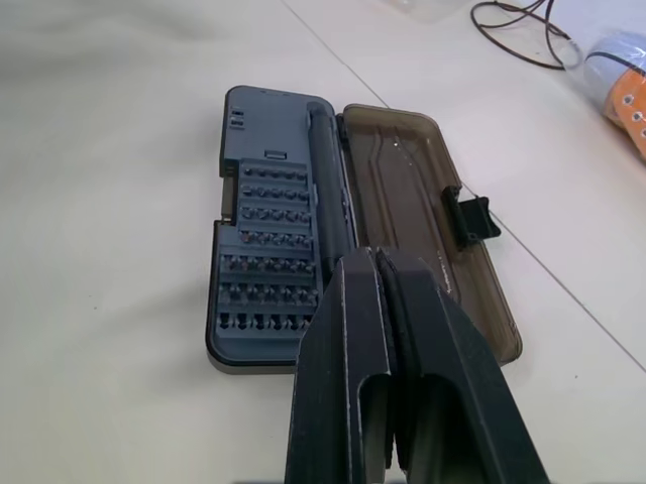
the spot at pixel (266, 225) depth (from camera):
22 cm
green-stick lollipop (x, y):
Not found
straight-line distance the spot at pixel (595, 108) to the spot at pixel (520, 38):
13 cm
the dark driver handle range from camera:
24 cm
